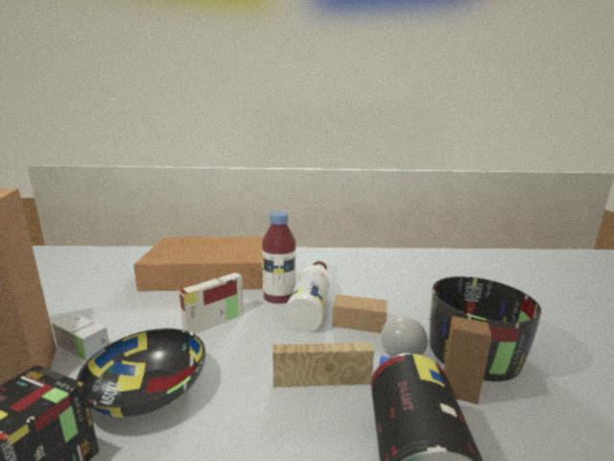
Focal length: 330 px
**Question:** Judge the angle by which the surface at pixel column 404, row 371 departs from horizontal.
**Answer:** 19 deg

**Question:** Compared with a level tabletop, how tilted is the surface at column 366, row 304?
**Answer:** 1 deg

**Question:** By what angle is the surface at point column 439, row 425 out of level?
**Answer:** 4 deg

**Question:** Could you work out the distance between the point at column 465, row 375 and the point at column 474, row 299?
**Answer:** 6 inches

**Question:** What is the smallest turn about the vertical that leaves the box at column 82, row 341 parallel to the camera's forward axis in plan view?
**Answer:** 62 deg

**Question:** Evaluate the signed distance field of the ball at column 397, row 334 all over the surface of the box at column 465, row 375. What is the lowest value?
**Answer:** 1 inch

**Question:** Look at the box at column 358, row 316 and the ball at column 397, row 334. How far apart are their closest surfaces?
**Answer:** 1 inch

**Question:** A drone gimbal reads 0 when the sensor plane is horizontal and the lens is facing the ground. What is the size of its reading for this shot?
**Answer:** 73 deg

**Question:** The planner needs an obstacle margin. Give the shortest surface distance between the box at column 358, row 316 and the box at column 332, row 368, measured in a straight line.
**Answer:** 4 inches

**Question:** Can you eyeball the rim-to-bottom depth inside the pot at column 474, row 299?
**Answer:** 3 inches

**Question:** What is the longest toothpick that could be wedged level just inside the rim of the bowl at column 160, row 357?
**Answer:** 5 inches

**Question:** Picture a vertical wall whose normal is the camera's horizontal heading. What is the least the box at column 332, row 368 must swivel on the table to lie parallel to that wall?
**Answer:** 3 deg

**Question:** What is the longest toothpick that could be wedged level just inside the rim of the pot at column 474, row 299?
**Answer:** 5 inches

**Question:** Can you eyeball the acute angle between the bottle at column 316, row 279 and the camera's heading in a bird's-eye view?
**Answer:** 10 deg

